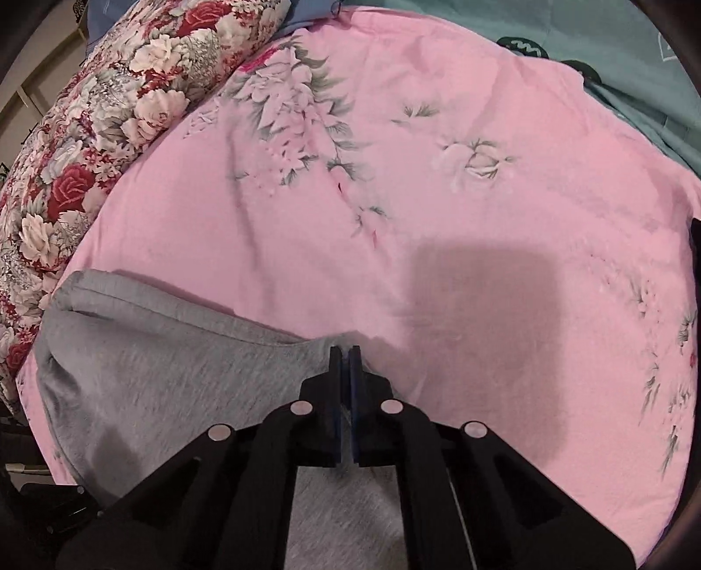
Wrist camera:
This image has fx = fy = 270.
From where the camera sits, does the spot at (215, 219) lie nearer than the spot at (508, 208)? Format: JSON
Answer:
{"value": false}
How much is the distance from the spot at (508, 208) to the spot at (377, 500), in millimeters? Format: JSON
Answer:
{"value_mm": 188}
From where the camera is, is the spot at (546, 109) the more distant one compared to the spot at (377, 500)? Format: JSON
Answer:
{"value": true}
